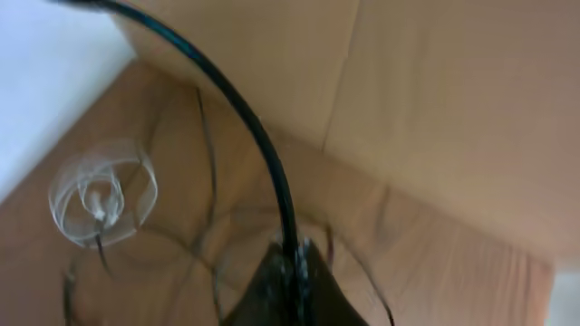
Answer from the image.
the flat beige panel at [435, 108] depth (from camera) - 12.8 in
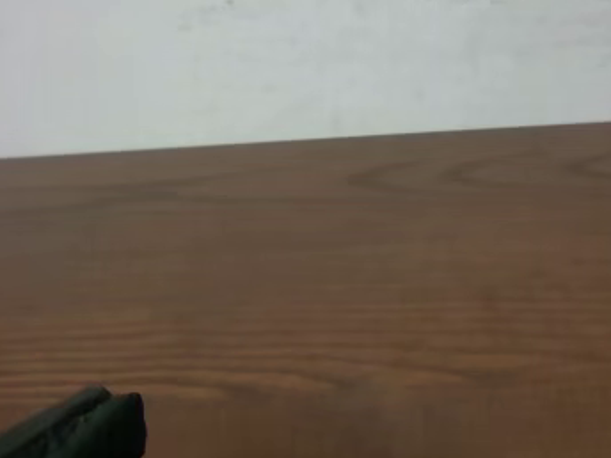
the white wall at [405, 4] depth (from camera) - 21.3 in
